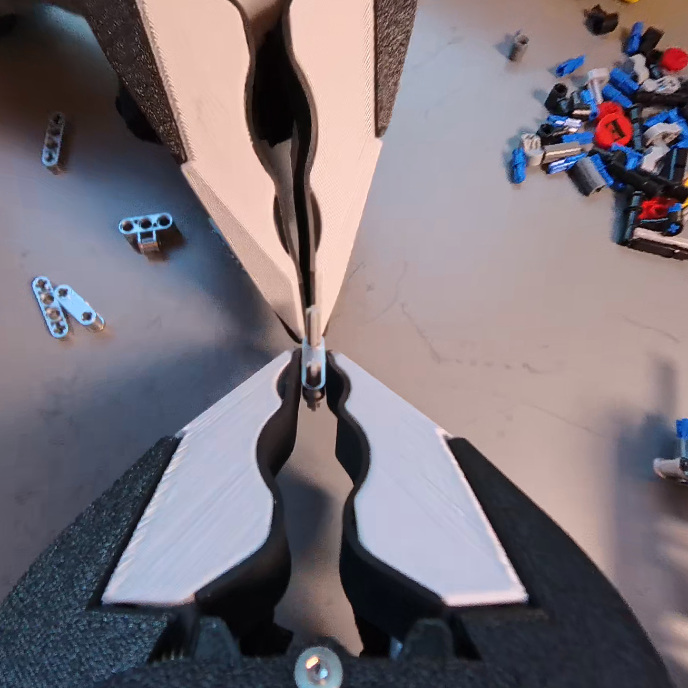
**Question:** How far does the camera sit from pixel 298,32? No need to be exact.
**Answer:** 13 centimeters

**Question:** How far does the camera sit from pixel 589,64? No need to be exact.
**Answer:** 25 centimeters

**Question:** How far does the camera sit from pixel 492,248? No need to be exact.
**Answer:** 20 centimeters

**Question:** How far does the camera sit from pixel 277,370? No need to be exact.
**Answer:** 12 centimeters

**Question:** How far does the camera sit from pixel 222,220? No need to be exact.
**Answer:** 13 centimeters

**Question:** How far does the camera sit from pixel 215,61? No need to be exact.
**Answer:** 12 centimeters

